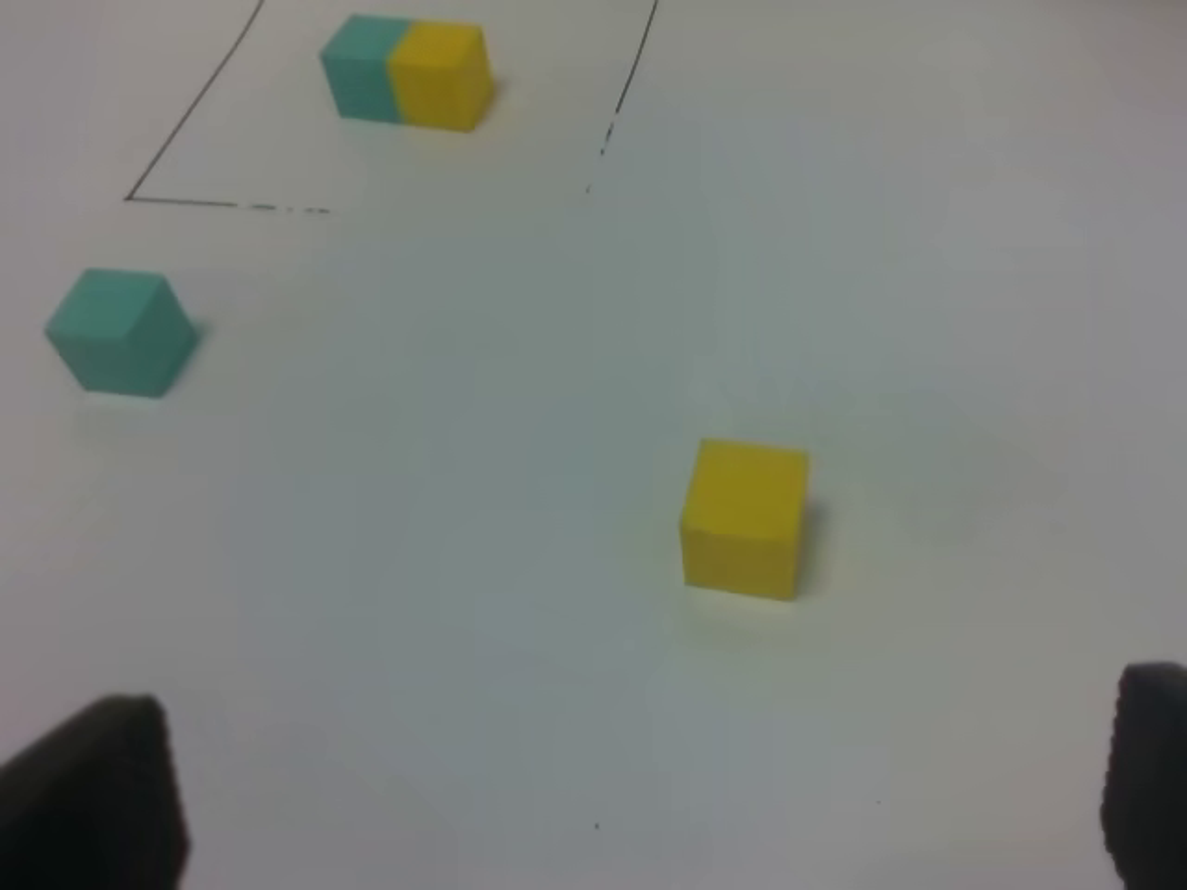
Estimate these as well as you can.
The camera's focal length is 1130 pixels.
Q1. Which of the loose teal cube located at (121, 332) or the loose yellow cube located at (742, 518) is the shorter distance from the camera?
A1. It's the loose yellow cube.

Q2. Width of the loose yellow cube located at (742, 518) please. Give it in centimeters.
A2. Something like 4.0 cm.

